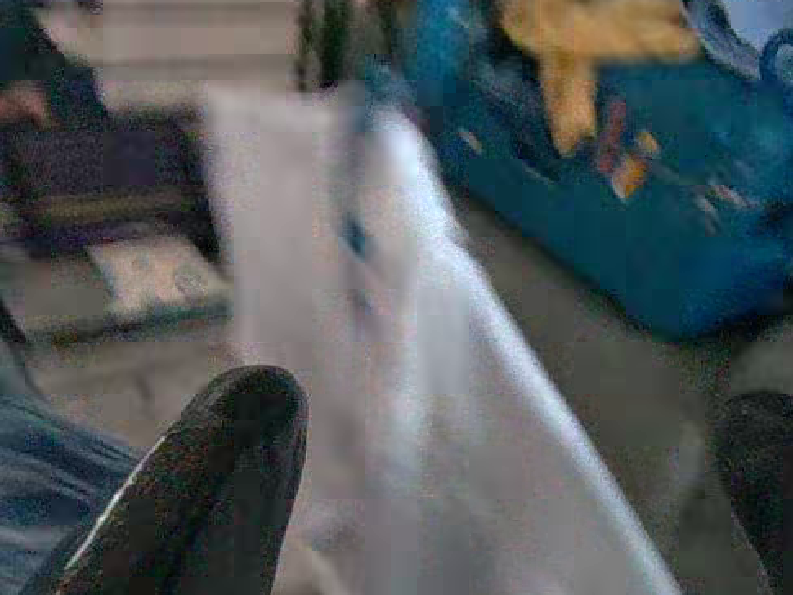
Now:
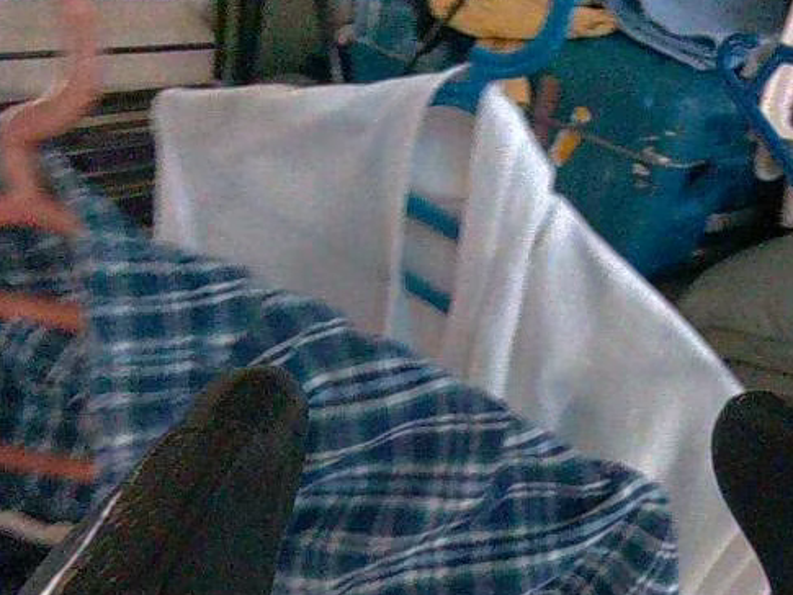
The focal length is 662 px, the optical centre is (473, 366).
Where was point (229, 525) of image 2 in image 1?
on the gripper
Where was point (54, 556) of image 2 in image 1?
on the gripper
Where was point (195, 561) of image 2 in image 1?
on the gripper
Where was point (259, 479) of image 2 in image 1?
on the gripper
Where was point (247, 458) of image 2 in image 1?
on the gripper
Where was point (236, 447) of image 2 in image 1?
on the gripper
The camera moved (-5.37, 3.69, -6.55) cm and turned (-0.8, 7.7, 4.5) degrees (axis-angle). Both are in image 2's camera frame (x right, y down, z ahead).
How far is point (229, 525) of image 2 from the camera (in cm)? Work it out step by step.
Same point in image 1: it moves with the camera, so can't triangulate
Depth ≈ 7.2 cm
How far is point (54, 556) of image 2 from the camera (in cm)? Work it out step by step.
Same point in image 1: it moves with the camera, so can't triangulate
Depth ≈ 6.3 cm
